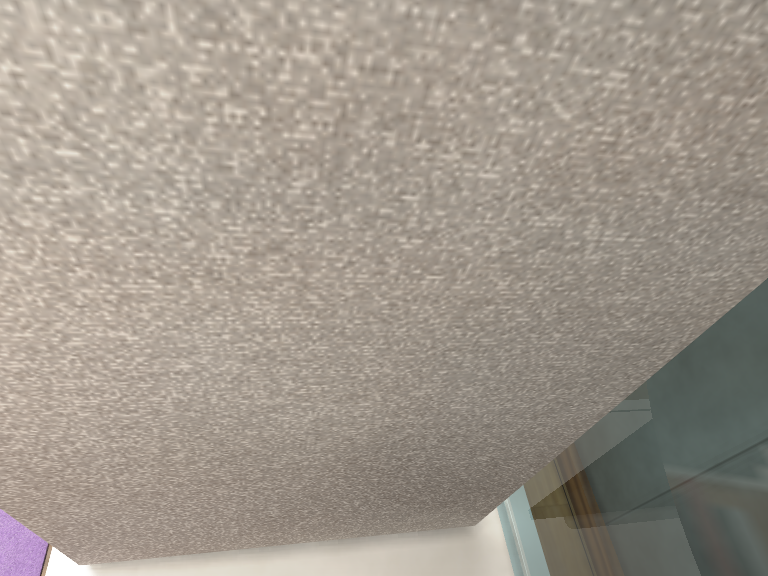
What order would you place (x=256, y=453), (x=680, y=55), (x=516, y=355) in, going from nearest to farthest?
(x=680, y=55), (x=516, y=355), (x=256, y=453)

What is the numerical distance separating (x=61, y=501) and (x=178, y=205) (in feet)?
2.507

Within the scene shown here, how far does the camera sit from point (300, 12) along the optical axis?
0.300 m

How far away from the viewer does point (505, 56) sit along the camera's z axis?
0.339m

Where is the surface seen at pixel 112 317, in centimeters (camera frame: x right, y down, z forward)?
(-27.4, 3.0, 50.1)

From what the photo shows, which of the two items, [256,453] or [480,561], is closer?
[256,453]

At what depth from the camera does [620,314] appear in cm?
62.6

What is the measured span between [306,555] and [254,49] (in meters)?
1.370

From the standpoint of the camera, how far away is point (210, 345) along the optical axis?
562mm

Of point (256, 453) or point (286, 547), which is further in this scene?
point (286, 547)

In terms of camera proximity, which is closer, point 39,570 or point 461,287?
point 461,287

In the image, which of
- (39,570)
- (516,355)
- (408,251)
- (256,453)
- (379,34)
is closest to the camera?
(379,34)

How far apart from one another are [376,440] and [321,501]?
33.0cm

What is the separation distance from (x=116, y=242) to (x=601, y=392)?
2.403 ft

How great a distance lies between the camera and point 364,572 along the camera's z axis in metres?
1.354

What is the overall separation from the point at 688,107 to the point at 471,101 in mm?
179

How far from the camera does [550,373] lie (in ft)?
2.402

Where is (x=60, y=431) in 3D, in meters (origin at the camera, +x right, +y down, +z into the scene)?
(-0.439, 0.195, 0.674)

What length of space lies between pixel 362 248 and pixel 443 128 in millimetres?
141

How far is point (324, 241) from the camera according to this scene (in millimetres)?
456

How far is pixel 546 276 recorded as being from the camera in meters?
0.543

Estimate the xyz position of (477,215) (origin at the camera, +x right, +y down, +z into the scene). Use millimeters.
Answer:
(86, -67, 455)

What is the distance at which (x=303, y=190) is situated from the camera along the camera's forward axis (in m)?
0.407
